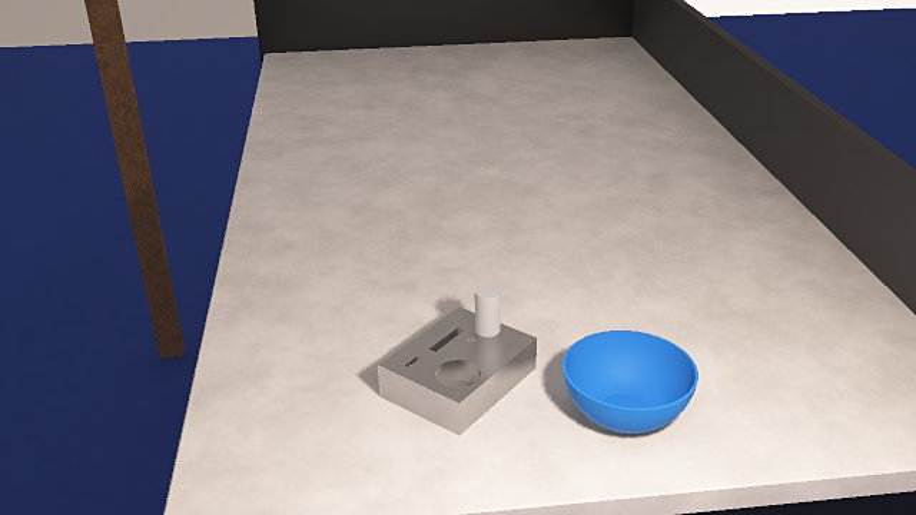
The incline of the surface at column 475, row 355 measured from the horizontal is 1°.
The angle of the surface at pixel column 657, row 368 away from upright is 30°.
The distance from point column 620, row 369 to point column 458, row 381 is 16.9 cm.
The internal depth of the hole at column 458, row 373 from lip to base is 2.6 cm.
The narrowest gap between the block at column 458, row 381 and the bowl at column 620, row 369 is 4.9 cm.
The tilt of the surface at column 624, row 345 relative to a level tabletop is 75°.
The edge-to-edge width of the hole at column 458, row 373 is 4.5 cm.
